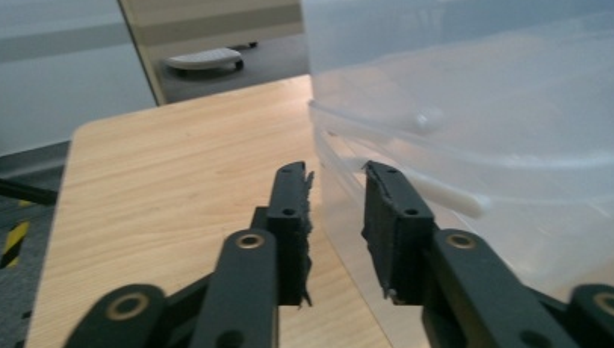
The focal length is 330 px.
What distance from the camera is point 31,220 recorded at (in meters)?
1.087

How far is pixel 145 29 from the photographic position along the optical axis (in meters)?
1.222

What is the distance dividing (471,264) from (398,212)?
0.020 m

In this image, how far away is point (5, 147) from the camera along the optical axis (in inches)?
48.79

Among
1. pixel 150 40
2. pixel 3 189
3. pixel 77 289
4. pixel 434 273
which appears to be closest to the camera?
pixel 434 273

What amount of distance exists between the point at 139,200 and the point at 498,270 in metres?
0.342

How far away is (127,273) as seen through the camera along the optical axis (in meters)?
0.272

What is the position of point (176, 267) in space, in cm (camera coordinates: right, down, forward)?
(-11.0, 7.8, 27.4)

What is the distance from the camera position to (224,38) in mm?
1356

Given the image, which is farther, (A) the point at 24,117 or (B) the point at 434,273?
(A) the point at 24,117

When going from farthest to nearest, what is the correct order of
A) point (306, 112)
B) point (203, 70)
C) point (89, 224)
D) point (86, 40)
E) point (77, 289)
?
point (203, 70) > point (86, 40) > point (306, 112) > point (89, 224) > point (77, 289)

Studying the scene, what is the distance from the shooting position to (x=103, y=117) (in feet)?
4.344

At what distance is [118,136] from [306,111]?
0.248m

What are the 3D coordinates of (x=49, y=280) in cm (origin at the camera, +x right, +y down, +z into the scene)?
(-21.3, 8.8, 26.8)

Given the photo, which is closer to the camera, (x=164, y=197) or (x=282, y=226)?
(x=282, y=226)

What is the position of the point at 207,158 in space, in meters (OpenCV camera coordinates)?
(-0.116, -0.019, 0.382)

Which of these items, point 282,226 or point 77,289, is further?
point 77,289

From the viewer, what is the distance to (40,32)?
107.6 cm

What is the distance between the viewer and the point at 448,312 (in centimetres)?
6.8

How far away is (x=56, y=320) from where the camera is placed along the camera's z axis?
243 mm

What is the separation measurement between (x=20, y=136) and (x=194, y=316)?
63.22 inches

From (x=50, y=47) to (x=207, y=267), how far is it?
1.271 meters

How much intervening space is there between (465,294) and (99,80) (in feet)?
4.878
